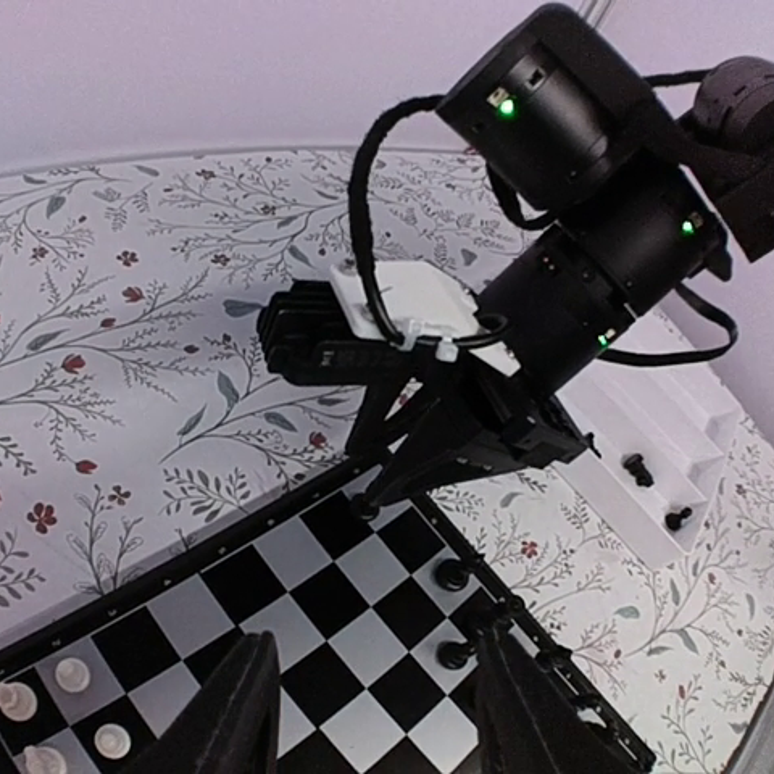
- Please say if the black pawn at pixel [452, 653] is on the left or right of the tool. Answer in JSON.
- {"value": "right"}
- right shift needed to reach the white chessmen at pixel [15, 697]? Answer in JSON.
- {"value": false}
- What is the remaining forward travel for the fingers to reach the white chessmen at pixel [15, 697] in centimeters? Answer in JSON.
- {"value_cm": 3.0}
